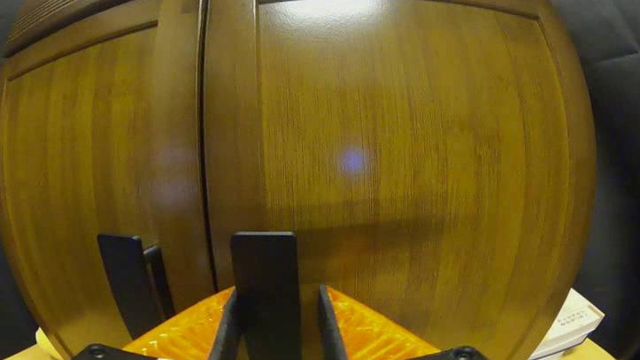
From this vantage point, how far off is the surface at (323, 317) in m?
0.118 m

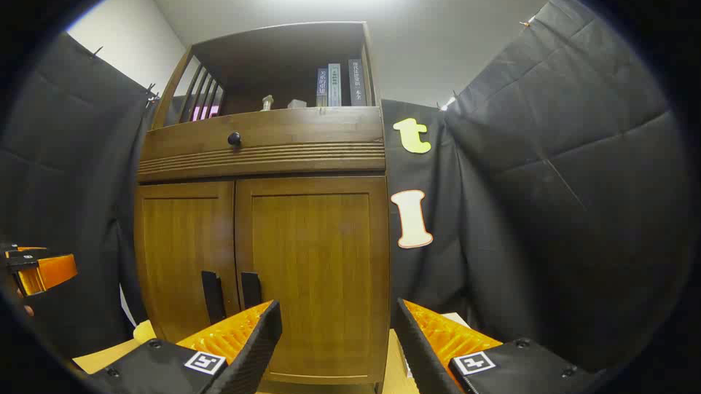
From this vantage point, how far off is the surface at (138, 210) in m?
0.358 m

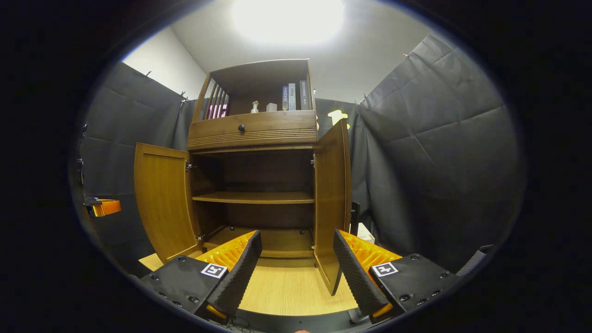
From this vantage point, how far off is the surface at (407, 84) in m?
0.601 m

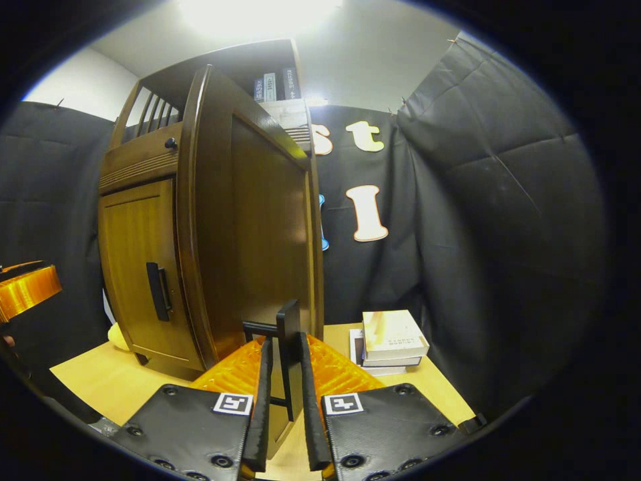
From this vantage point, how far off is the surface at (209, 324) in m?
0.118 m

